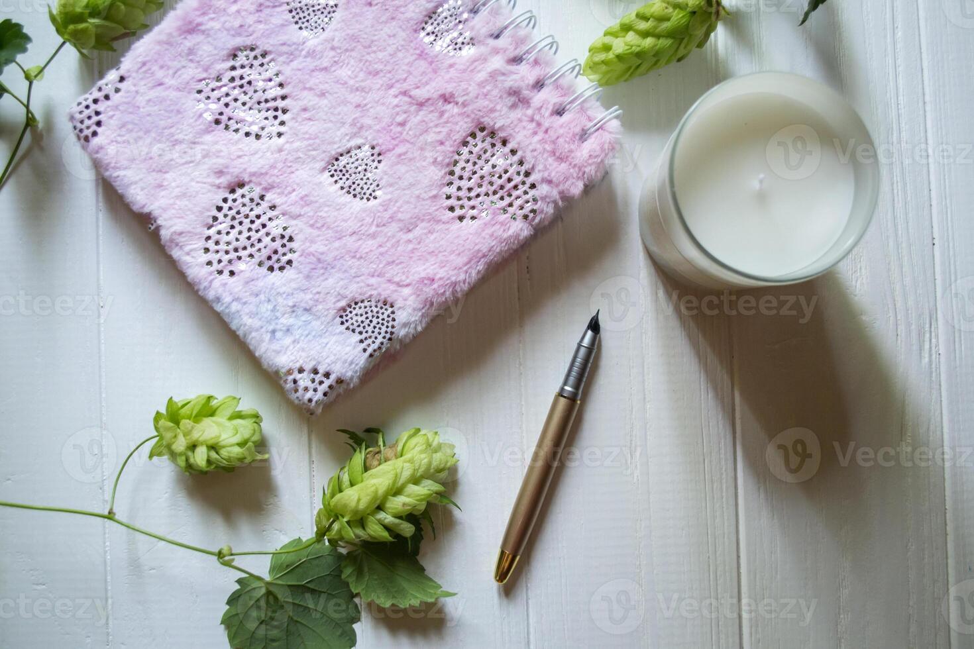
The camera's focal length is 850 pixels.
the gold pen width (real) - 11 millimeters
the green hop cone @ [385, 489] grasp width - 41 millimeters
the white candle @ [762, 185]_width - 83 millimeters
